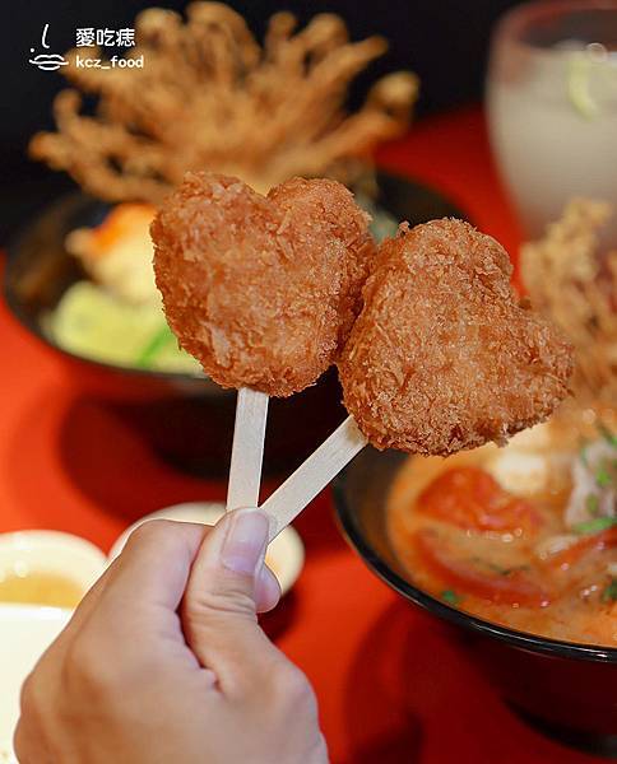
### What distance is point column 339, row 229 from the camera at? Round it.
0.49 metres

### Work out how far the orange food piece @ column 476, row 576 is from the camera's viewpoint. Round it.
0.57 metres

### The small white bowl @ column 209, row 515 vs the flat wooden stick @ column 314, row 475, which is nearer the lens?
the flat wooden stick

